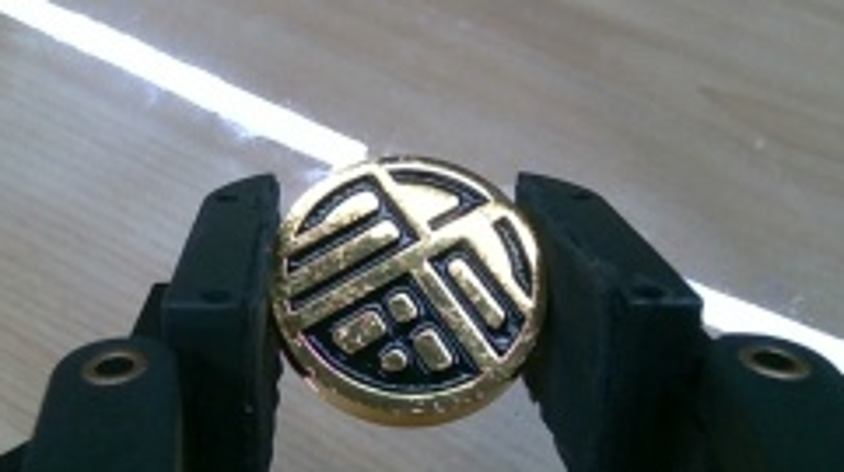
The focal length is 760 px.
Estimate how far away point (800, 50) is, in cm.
20.7
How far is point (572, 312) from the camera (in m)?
0.078
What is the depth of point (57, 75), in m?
0.203
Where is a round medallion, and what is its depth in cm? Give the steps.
Pixel: (407, 277)
Edge pixels: (406, 159), (406, 424)
Size in pixels = 424 − 159 = 265 px
Actual size ≈ 2.9 cm
Depth = focal length × actual size ÷ size in pixels = 760 × 2.9 ÷ 265 = 8.3 cm
